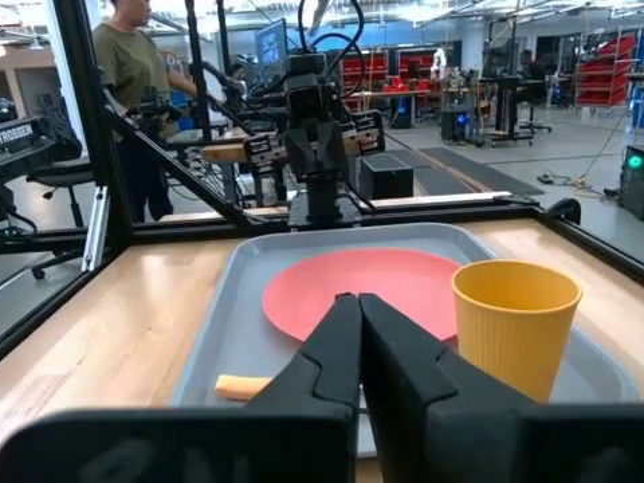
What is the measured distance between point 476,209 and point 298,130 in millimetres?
387

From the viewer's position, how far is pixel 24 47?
446.6 centimetres

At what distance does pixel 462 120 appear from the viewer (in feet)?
17.168

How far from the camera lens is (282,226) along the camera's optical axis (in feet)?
2.583

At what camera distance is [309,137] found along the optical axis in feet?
1.892

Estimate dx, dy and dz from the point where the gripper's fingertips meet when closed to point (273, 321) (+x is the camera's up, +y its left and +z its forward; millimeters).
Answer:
(-65, 62, 348)

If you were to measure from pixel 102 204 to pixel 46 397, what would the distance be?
434 mm

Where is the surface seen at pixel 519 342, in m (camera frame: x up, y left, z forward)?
(-0.062, -0.122, 0.266)

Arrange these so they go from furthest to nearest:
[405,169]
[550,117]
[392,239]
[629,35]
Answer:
[550,117] > [629,35] > [405,169] > [392,239]

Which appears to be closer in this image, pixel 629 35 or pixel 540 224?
pixel 540 224

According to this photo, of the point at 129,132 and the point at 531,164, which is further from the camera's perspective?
the point at 531,164

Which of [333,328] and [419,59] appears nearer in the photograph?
[333,328]

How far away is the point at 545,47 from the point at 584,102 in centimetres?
80.4

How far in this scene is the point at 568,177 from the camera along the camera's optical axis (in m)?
3.725

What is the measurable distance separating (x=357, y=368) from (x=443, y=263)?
525 mm

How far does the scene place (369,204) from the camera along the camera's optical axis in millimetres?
842

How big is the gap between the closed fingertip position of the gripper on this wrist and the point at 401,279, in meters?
0.456

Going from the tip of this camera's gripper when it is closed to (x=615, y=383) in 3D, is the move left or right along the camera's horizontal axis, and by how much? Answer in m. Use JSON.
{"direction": "right", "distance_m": 0.210}

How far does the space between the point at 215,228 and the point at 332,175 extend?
0.745 feet

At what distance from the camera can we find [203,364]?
15.63 inches

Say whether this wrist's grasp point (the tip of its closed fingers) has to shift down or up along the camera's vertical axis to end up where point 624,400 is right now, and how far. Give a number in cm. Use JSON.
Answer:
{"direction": "down", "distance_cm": 9.6}

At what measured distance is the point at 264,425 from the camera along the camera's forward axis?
3.4 centimetres

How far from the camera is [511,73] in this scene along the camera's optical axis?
5.127 metres

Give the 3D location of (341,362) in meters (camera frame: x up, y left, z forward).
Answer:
(-0.019, -0.003, 0.069)

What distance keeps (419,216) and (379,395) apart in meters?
0.728

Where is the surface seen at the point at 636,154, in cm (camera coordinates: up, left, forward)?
(65.7, -238.9, 326.2)

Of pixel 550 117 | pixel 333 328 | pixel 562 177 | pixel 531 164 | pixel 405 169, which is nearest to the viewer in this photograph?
pixel 333 328
